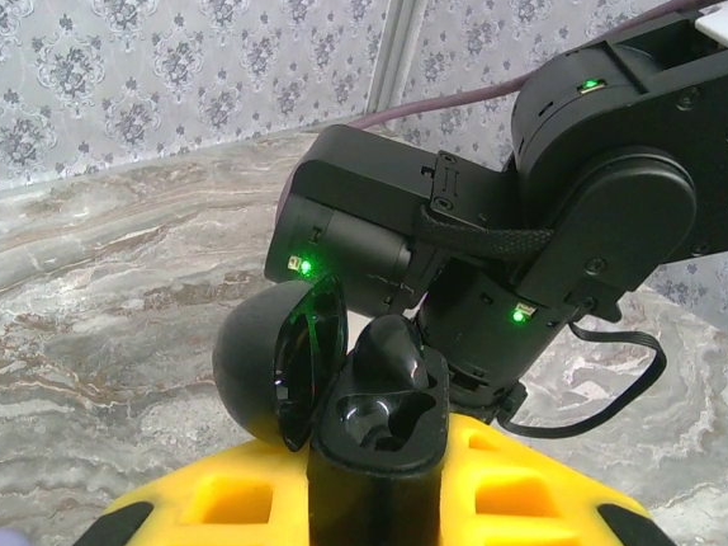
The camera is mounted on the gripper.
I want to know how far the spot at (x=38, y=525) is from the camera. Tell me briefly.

0.276 metres, roughly.

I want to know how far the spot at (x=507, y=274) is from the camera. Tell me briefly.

0.174 metres, roughly.

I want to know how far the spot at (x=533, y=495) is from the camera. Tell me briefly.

0.070 metres, roughly.

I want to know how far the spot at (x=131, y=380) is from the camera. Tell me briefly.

0.357 metres, roughly.

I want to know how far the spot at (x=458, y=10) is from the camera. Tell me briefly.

0.726 metres, roughly.

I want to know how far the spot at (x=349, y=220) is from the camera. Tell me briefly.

0.190 metres, roughly.

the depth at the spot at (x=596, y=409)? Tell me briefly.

Depth: 0.432 metres.

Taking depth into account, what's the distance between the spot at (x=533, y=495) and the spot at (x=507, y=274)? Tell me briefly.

About 0.111 metres, straight-line.

